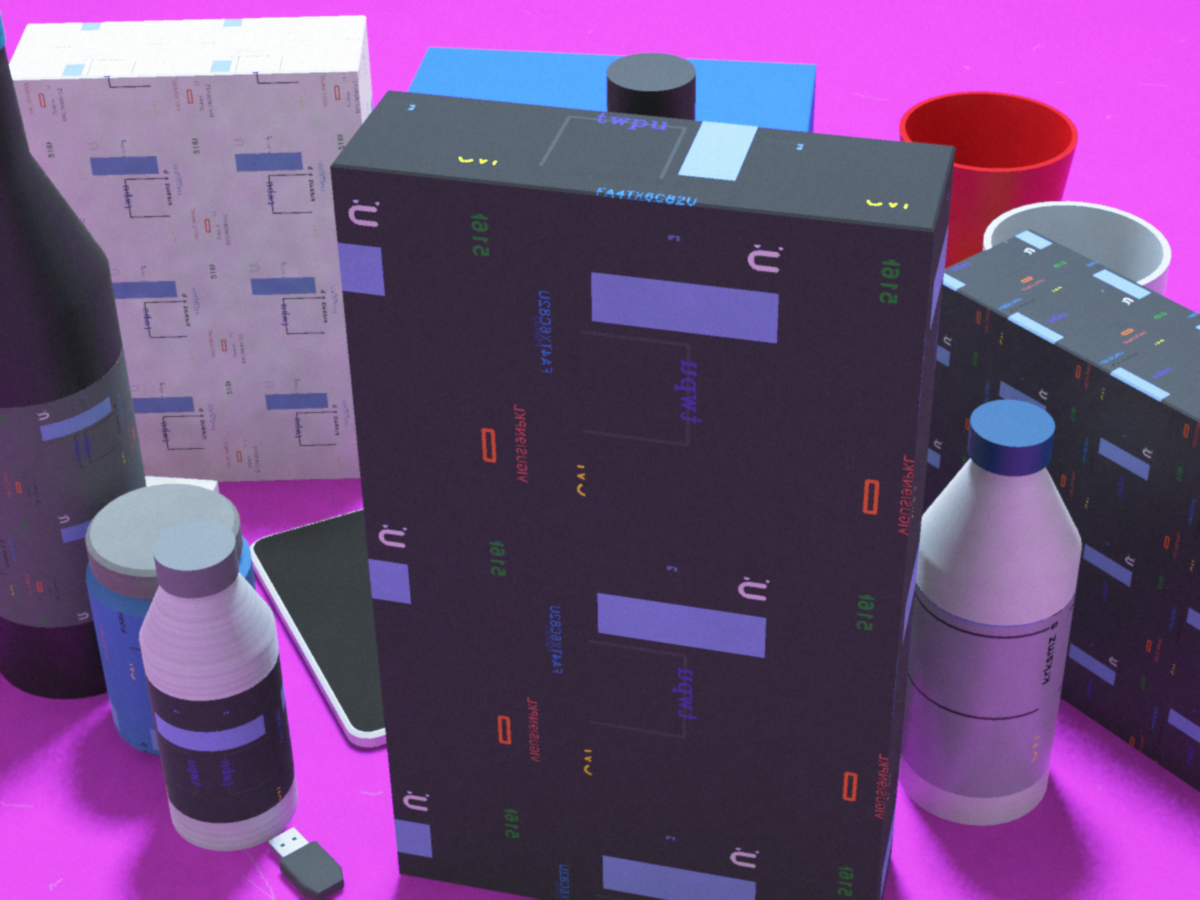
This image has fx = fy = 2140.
the bottle seen at (217, 693) distance from lens	79 cm
the box seen at (640, 490) z distance from camera	69 cm
point (198, 403) distance from viewpoint	101 cm
more distant: the USB stick seen at (307, 865) or point (465, 472)	the USB stick seen at (307, 865)
point (970, 486) depth value	78 cm
